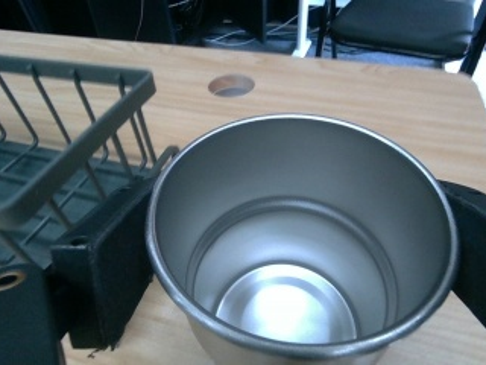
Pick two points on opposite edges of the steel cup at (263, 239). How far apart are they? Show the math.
Real size ≈ 7.2 cm
Edges: (146, 239), (457, 239)
Size in the image = 457 - 146 = 311 px
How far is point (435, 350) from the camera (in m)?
0.162
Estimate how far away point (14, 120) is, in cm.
31.8
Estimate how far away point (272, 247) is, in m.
0.137
